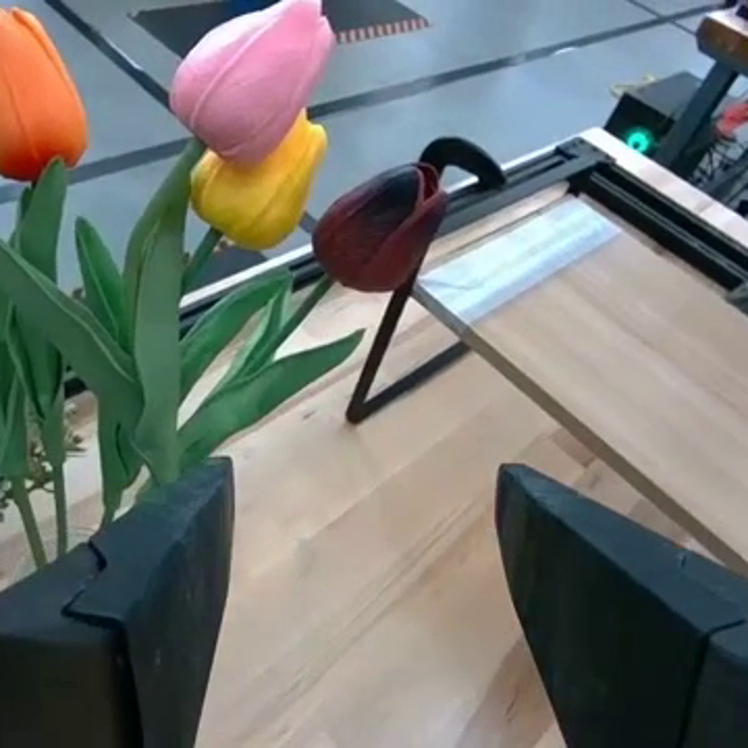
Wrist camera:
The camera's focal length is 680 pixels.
Distance of the tulips from the lens, in inches?

7.2

Using the camera on my hand, how far up or down is the tulips from where I point, in inches?

up: 2.3

What left-right shift would put the TCP in line with the tulips, in inches?

left: 3.3

